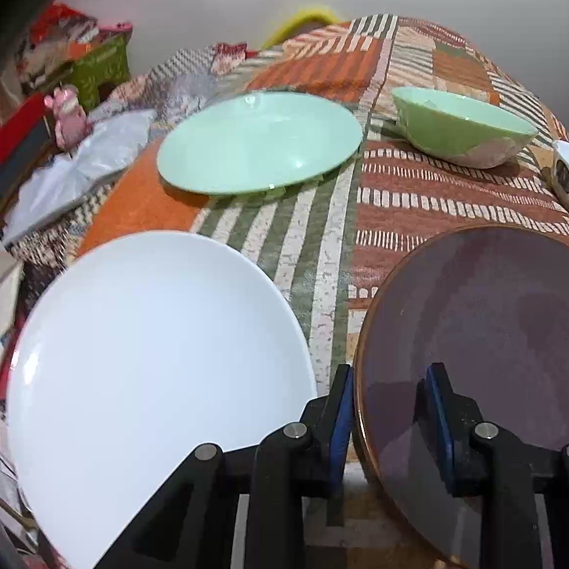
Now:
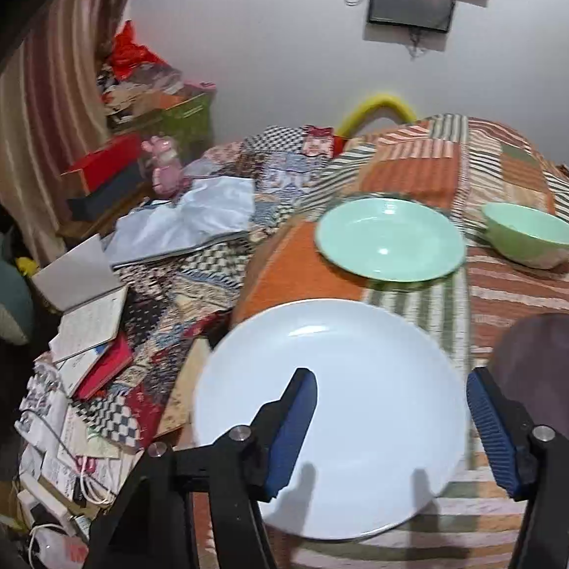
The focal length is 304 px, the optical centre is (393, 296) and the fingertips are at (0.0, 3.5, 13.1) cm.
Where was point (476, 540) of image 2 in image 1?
out of view
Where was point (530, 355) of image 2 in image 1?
[449, 296]
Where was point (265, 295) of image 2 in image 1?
[87, 242]
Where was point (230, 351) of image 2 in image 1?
[38, 323]
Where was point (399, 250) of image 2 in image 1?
[264, 150]
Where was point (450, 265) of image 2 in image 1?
[333, 162]
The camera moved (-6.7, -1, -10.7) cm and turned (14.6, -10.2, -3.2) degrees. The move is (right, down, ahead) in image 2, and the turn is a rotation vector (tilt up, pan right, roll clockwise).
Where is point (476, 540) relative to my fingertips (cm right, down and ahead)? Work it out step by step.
Match in image 1: out of view, so can't triangulate
Depth by eye ≈ 13.6 cm
Right of the camera ≈ 5.1 cm
Down from the camera ≈ 14.9 cm
From the fingertips = (right, down, depth) - fingertips = (5.1, 14.9, 13.6) - (0.0, 3.5, 13.1) = (5.1, 11.4, 0.5) cm
Would closing now pinch that exact spot? no
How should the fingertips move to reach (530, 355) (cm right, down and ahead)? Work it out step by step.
Match in image 1: (449, 296)
Lens distortion: too large to triangulate
Depth by eye ≈ 23.9 cm
Right of the camera ≈ 11.8 cm
Down from the camera ≈ 5.1 cm
From the fingertips = (right, down, depth) - fingertips = (11.8, 5.1, 23.9) - (0.0, 3.5, 13.1) = (11.8, 1.6, 10.8) cm
Would closing now pinch that exact spot? no
